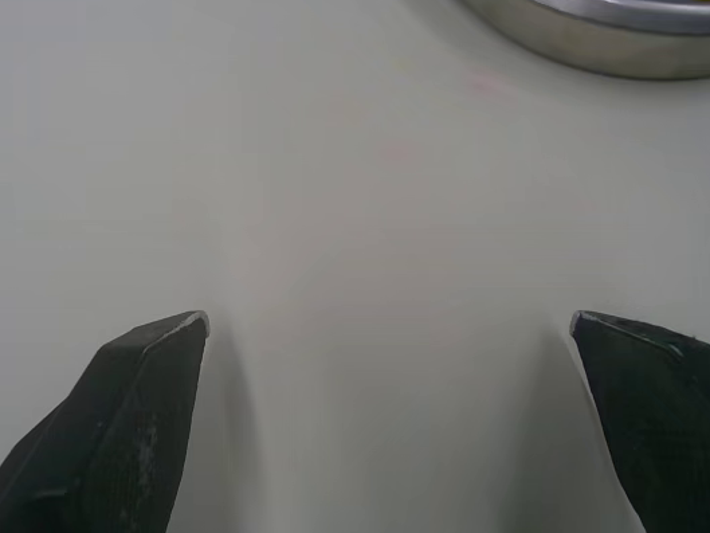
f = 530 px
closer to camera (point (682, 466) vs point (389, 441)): Point (682, 466).
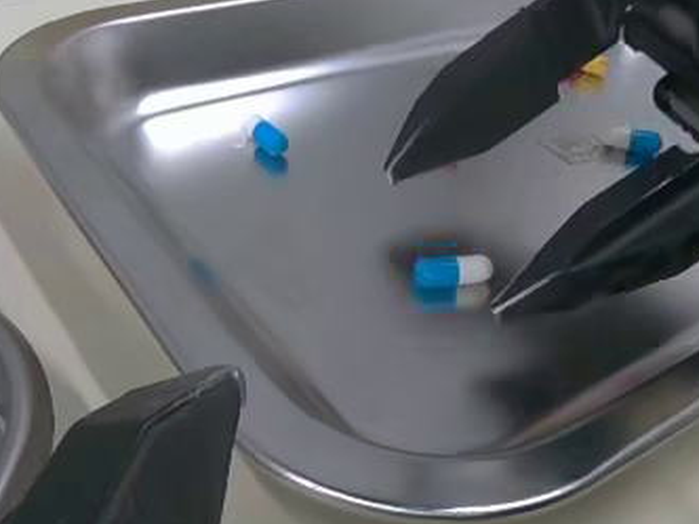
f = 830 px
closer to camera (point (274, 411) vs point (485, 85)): Point (274, 411).
